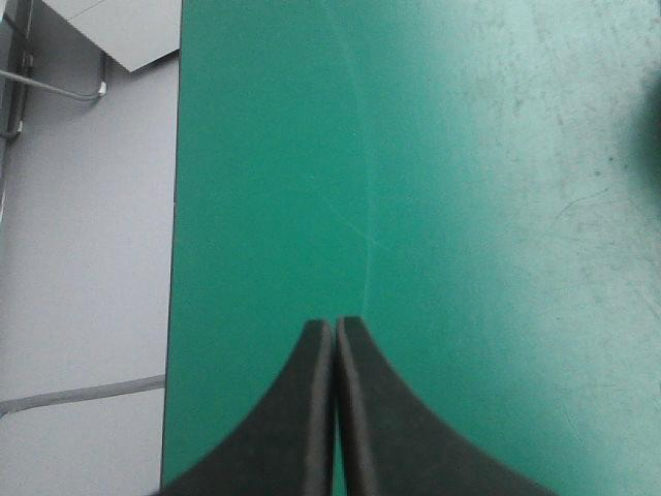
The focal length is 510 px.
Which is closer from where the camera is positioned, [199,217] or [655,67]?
[655,67]

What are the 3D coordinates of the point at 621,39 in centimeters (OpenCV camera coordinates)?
(21.3, -13.3, 37.4)

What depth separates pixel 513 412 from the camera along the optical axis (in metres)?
0.321

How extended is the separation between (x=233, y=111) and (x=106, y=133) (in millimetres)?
1368

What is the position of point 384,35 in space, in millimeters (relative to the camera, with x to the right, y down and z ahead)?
(52, -168, 460)

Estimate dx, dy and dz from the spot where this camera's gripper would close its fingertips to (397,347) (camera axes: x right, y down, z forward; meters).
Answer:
(0.049, 0.057, 0.243)

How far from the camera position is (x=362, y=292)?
0.387 m

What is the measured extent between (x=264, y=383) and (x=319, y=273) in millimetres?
94

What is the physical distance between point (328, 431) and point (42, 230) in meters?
1.821

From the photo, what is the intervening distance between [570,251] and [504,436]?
0.413 feet

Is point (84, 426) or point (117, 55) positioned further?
point (117, 55)

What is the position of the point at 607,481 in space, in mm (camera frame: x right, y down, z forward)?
(159, 146, 291)

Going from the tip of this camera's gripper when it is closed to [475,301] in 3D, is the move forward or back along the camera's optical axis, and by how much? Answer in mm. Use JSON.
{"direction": "forward", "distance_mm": 232}

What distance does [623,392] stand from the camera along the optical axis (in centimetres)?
30.2

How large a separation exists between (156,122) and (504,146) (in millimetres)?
1433

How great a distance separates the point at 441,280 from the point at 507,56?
0.187 meters

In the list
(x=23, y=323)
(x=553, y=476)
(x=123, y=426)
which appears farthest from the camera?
(x=23, y=323)

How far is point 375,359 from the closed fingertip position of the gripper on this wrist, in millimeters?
26

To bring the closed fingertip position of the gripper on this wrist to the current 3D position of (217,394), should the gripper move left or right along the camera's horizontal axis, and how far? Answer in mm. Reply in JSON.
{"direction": "left", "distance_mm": 88}

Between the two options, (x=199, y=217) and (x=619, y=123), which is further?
(x=199, y=217)

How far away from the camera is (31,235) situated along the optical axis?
5.530 ft

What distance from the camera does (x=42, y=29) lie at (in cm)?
206.9

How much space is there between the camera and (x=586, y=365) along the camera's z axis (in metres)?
0.314

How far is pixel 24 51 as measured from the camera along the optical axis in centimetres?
208.4

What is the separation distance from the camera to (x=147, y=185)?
1544mm

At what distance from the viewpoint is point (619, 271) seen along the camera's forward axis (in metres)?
0.324

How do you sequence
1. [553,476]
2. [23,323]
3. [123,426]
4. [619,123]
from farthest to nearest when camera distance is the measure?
[23,323]
[123,426]
[619,123]
[553,476]
